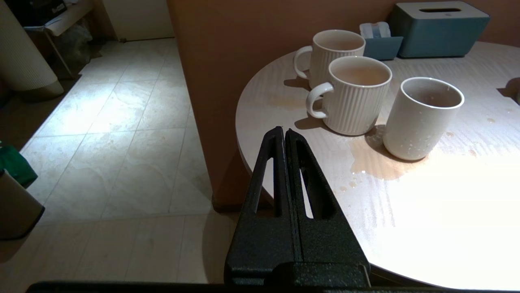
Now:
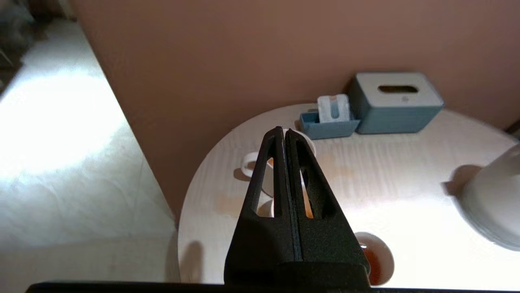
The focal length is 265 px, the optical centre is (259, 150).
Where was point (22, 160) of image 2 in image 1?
[75, 147]
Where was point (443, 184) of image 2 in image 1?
[498, 89]
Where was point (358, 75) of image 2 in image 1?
[398, 3]
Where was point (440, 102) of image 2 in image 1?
[486, 15]
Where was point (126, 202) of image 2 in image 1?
[166, 183]
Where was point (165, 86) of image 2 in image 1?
[219, 19]
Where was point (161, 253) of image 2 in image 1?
[198, 229]
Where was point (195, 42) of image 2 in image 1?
out of view
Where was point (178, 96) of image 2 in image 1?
[229, 31]
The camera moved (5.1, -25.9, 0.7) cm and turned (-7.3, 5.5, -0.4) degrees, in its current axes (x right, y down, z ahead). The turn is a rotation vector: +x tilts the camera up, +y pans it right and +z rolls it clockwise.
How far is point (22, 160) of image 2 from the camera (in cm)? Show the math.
In image 1: (75, 147)
Lens distortion: small
With the camera's turn undone = (75, 147) rotated by (7.3, -5.5, 0.4) degrees = (32, 110)
Disparity in y = 110 − 160 = -50 px
Pixels from centre = 110 − 150 = -40 px
Depth = (focal length × move down − pixels from centre × move ahead) ÷ disparity = (265 × (-25.9) − (-40) × 0.7) ÷ (-50) = (-6863.5 − (-28)) ÷ (-50) = -6835.5 ÷ (-50) = 136.7 cm
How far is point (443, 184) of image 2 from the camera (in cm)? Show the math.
In image 1: (498, 89)
Lens distortion: too large to triangulate
Estimated depth ≈ 54.2 cm
